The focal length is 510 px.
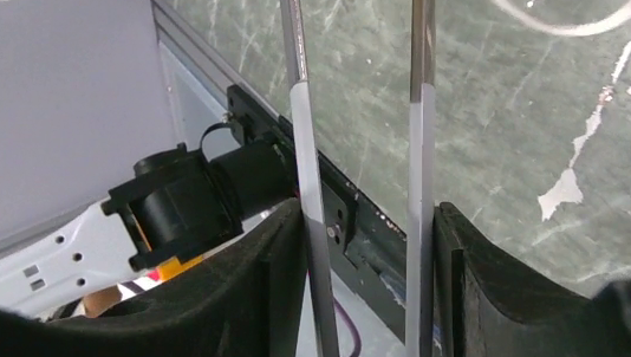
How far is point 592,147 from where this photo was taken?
22.0 centimetres

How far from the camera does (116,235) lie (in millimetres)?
405

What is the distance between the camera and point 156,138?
777mm

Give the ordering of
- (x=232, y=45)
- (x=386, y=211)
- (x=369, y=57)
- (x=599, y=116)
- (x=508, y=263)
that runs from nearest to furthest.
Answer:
(x=508, y=263)
(x=599, y=116)
(x=369, y=57)
(x=386, y=211)
(x=232, y=45)

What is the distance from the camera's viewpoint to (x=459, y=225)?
0.113m

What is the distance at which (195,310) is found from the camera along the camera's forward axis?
0.249 ft

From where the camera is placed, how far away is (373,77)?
33.9 centimetres

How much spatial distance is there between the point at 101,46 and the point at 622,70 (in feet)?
1.959

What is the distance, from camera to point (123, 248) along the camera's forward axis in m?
0.405

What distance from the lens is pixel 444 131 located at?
0.988 ft

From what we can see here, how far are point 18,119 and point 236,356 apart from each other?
2.147 ft

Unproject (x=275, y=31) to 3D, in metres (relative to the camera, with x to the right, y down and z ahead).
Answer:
(-0.031, -0.121, 0.423)

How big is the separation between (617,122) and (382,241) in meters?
0.235

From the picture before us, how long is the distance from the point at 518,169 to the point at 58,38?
0.542 m

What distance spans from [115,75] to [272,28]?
1.076 ft

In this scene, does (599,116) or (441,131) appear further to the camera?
(441,131)

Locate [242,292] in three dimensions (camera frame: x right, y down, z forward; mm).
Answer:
(-11, 18, 87)

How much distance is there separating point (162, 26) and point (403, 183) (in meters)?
0.424

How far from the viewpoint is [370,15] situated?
315 millimetres

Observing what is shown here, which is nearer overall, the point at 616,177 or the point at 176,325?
the point at 176,325

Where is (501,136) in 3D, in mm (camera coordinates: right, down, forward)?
(100, -22, 264)

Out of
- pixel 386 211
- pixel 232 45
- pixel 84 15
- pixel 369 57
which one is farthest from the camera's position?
pixel 84 15

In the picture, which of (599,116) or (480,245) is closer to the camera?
(480,245)
